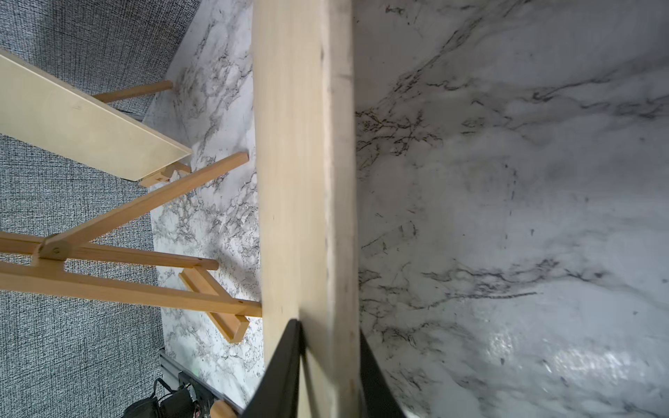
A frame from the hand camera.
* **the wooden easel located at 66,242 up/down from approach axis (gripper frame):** Down 3.5 cm.
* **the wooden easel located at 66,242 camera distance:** 20.7 cm.
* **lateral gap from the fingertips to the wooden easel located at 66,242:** Left 23.2 cm.
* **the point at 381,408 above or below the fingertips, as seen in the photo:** Below.
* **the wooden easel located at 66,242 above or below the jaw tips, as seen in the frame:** Above.
